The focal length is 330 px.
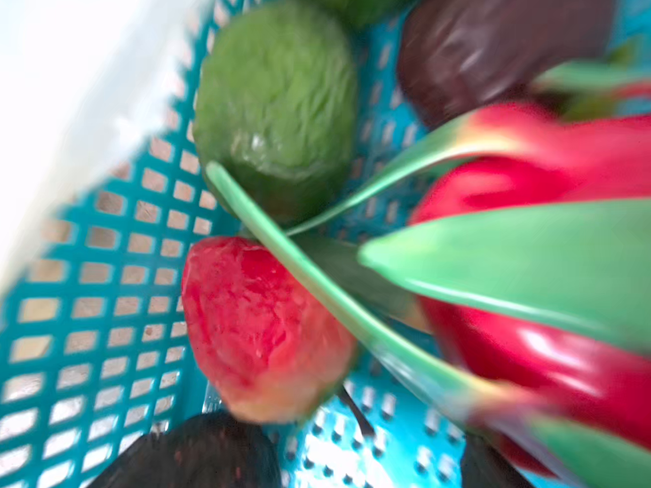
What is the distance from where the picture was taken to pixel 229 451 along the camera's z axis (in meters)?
0.124

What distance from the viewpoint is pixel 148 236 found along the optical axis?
0.119 meters

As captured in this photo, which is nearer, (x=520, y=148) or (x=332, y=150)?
(x=520, y=148)

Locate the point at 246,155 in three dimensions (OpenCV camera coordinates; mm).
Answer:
(-25, -25, 103)

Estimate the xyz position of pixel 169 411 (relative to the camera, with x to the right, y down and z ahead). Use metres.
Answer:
(-0.070, 0.070, 0.144)

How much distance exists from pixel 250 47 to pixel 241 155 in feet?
0.102

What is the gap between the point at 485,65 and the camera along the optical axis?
0.332 feet

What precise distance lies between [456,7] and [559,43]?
0.031m

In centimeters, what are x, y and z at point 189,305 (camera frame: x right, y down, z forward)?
(-4.9, 2.1, 11.6)

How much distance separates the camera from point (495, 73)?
100mm

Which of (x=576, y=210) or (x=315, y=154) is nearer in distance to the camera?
(x=576, y=210)

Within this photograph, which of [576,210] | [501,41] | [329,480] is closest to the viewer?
[576,210]

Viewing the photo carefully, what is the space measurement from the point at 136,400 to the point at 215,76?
117 millimetres

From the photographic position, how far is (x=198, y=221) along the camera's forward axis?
0.136 meters

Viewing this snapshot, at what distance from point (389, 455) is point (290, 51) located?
0.489ft

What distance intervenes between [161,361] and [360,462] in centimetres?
9.5

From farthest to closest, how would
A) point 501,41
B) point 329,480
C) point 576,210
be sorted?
point 329,480 → point 501,41 → point 576,210

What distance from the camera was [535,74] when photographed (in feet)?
0.327

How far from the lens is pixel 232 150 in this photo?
0.103 meters

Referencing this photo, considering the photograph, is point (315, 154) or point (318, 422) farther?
point (318, 422)

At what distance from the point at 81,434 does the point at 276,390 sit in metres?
0.072

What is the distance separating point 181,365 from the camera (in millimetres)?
147

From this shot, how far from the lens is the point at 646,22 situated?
12.9cm
